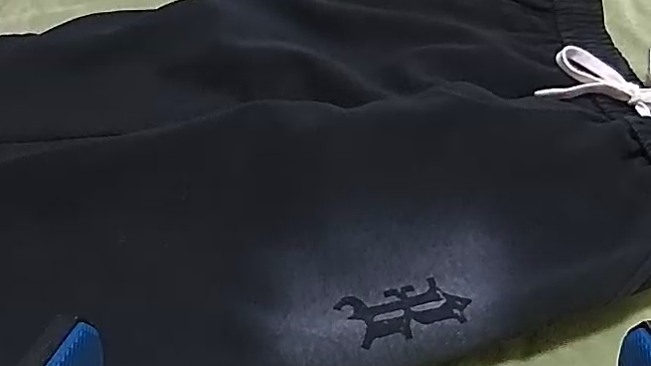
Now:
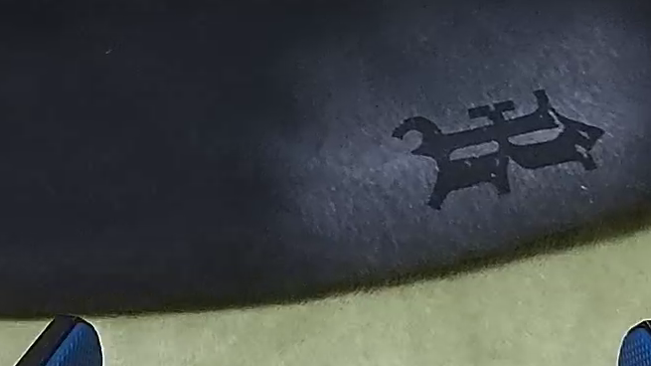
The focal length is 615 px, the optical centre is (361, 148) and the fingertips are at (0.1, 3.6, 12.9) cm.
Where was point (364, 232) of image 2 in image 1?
[323, 363]
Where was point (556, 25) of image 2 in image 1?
[444, 235]
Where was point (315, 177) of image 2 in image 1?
[286, 333]
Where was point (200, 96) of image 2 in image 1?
[198, 279]
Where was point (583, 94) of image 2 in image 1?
[459, 279]
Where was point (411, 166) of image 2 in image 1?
[349, 325]
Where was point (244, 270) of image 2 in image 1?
out of view
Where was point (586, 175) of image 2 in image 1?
[461, 326]
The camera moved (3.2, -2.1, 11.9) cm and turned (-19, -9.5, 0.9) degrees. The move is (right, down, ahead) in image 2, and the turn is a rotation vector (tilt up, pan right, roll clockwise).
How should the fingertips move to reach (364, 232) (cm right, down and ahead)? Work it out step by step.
Same point in image 1: (323, 363)
Lens distortion: too large to triangulate
Depth by eye ≈ 20.0 cm
Right of the camera = (x - centre x) · depth / focal length = (364 - 361) · 20.0 / 615 = 0.1 cm
Down from the camera = (y - centre y) · depth / focal length = (232 - 148) · 20.0 / 615 = 2.7 cm
From the fingertips = (right, down, depth) - fingertips = (0.1, 2.7, 20.0) - (0.1, 3.6, 12.9) = (0.0, -0.9, 7.1) cm
Between the fingers? no
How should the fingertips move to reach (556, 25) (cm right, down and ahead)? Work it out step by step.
Same point in image 1: (444, 235)
Lens distortion: small
Without the rotation = (444, 235) rotated by (19, 9.5, -0.9) degrees = (553, 26)
Shift in x = 553 - 556 = -3 px, too small to triangulate
Depth by eye ≈ 24.1 cm
Right of the camera ≈ 8.0 cm
Down from the camera ≈ -5.1 cm
From the fingertips = (right, down, depth) - fingertips = (8.0, -5.1, 24.1) - (0.1, 3.6, 12.9) = (7.9, -8.7, 11.2) cm
Between the fingers? no
